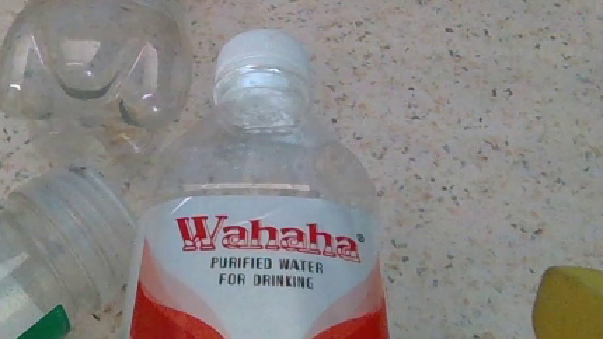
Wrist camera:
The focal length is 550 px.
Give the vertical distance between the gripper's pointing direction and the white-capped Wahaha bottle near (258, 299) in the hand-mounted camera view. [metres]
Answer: Down 0.012 m
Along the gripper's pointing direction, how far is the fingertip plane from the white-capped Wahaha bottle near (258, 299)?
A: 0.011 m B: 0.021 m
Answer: A
